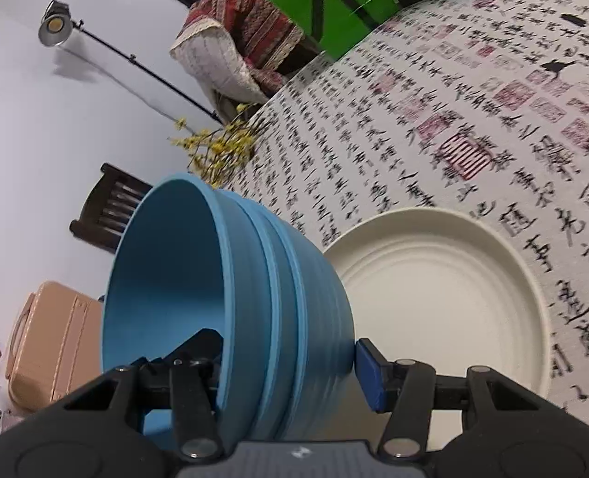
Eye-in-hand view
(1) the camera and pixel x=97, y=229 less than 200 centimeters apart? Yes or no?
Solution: Yes
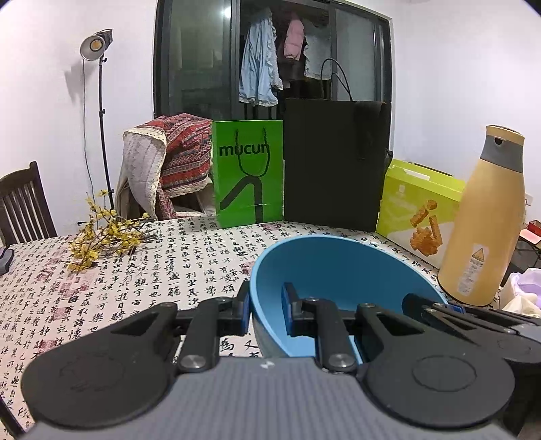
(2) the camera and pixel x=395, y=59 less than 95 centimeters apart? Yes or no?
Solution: No
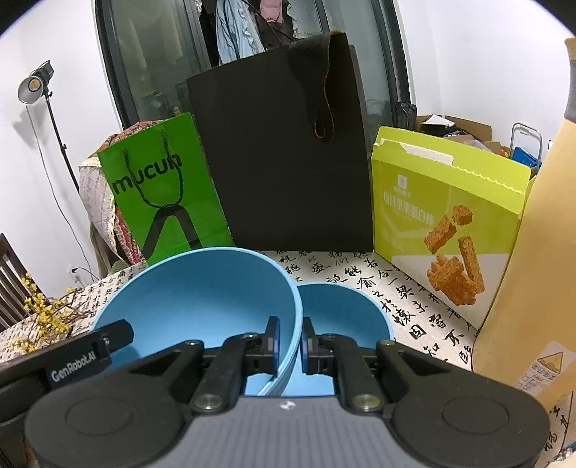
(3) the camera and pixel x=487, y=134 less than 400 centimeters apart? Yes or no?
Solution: Yes
